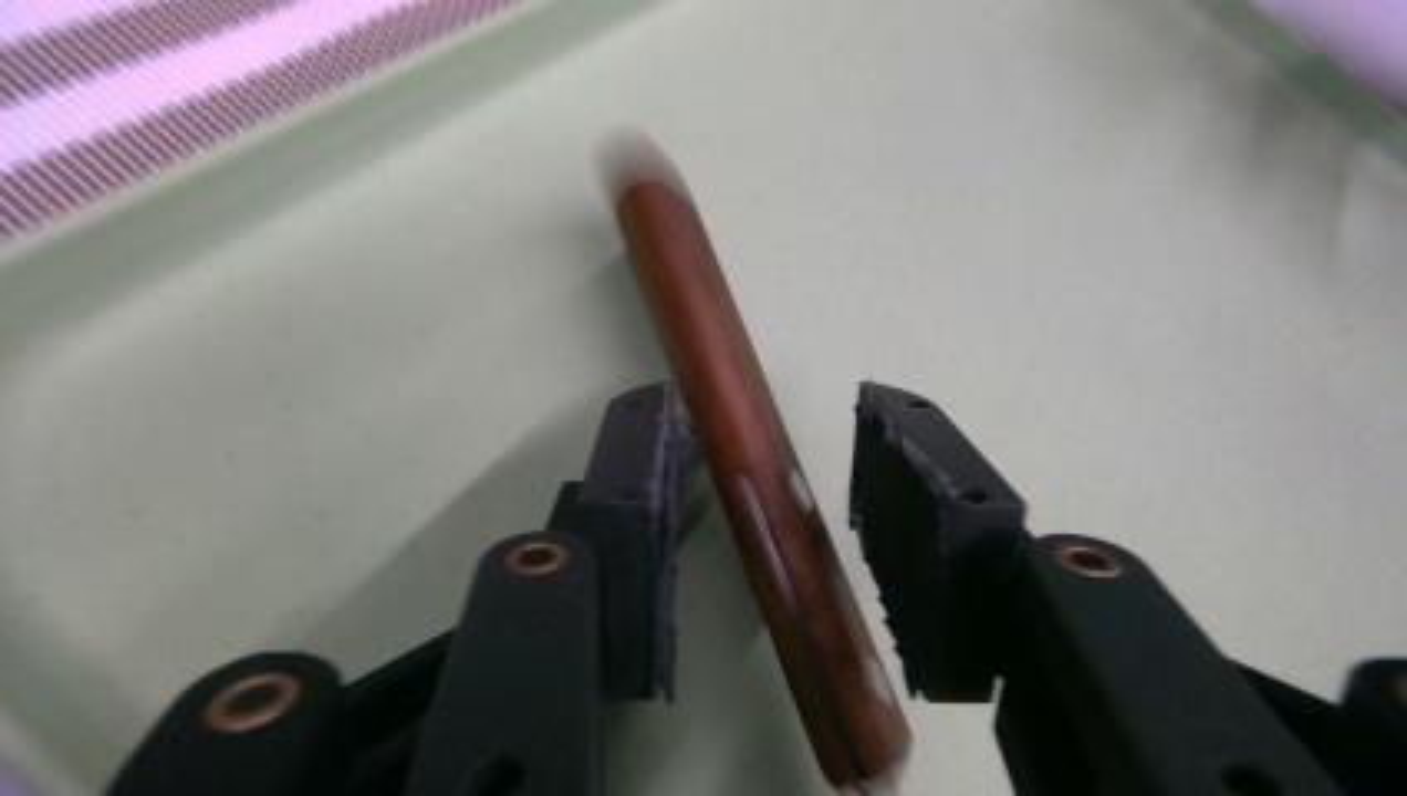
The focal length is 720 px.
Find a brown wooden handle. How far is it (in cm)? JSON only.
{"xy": [851, 718], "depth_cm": 8.2}
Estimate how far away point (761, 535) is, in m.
0.09
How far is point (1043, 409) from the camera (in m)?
0.15
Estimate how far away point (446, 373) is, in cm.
11.3
